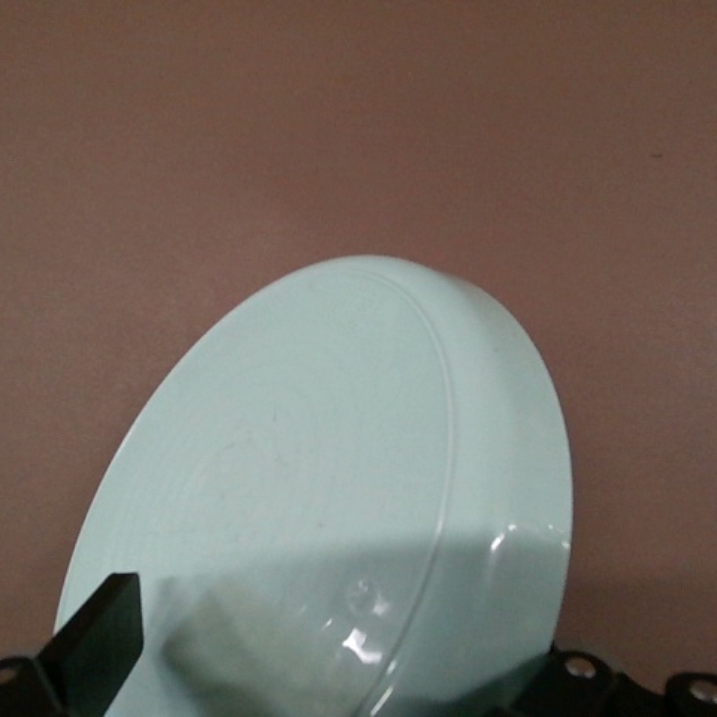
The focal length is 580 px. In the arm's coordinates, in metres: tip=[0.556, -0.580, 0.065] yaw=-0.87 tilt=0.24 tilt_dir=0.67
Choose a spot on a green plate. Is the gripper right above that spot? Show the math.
Green plate: pixel (330, 478)
Where the gripper would land: (311, 583)
Offset right in the image ≈ 0.007 m
Offset up in the image ≈ 0.030 m
Image right, in the arm's axes = (cos(yaw), sin(yaw)) = (cos(-0.87), sin(-0.87)) = (0.645, -0.764)
Image up, in the arm's axes = (-sin(yaw), cos(yaw)) = (0.764, 0.645)
Move = offset right · image right + offset up · image up = 0.007 · (0.645, -0.764) + 0.030 · (0.764, 0.645) = (0.027, 0.014) m
New position = tip + move = (0.556, -0.580) + (0.027, 0.014) = (0.583, -0.566) m
Length of the move = √(0.027² + 0.014²) = 0.030 m
Lined up (within 0.02 m)? 0.030 ≥ 0.02, so no
